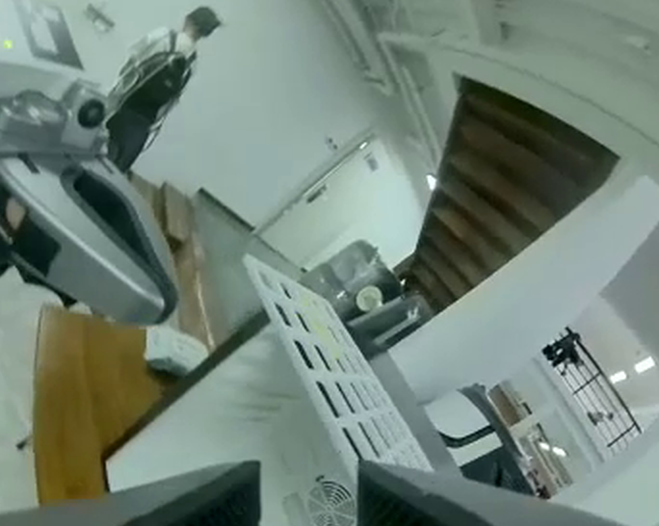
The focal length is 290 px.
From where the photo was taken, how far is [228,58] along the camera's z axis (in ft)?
8.018

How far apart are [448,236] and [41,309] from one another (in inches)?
118.23

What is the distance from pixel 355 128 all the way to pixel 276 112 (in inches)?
36.49

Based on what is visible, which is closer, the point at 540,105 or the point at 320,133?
the point at 540,105

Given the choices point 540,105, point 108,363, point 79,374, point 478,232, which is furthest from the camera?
point 478,232

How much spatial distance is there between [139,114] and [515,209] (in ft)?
8.678

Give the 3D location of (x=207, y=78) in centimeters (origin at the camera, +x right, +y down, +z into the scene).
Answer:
(-109.4, -178.2, 247.6)

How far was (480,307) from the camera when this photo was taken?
1247mm

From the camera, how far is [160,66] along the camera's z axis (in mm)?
1464

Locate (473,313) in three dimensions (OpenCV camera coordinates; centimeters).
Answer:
(65.6, 20.9, 125.4)

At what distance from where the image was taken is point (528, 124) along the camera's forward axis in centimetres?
176.2

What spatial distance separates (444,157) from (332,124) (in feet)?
4.282

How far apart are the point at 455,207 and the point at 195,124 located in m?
2.626

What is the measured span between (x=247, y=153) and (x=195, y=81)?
0.904 meters

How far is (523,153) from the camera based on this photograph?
194.4 cm

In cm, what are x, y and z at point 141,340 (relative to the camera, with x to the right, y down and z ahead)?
(-48.0, 18.2, 63.9)

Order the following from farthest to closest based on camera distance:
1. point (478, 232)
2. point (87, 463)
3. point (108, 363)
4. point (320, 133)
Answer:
point (320, 133), point (478, 232), point (108, 363), point (87, 463)

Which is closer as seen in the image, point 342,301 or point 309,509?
point 309,509

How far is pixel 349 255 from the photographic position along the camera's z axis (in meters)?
2.761

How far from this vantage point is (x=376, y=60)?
8.632 ft

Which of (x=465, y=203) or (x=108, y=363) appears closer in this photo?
(x=108, y=363)

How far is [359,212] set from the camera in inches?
160.22

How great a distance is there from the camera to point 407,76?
258.2 cm
